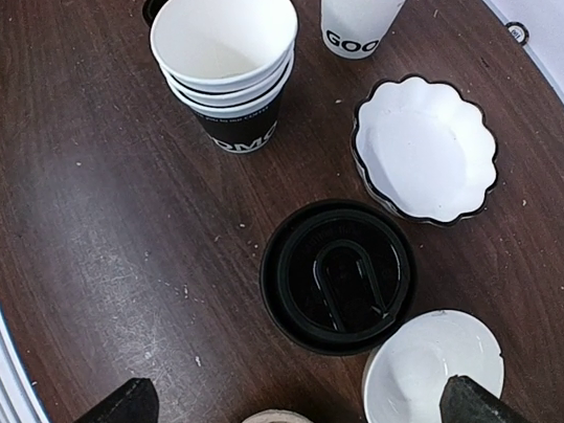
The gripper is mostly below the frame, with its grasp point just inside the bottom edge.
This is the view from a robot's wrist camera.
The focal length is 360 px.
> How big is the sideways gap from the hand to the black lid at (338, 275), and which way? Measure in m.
Right by 0.021 m.
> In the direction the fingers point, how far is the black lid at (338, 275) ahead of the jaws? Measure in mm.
92 mm.
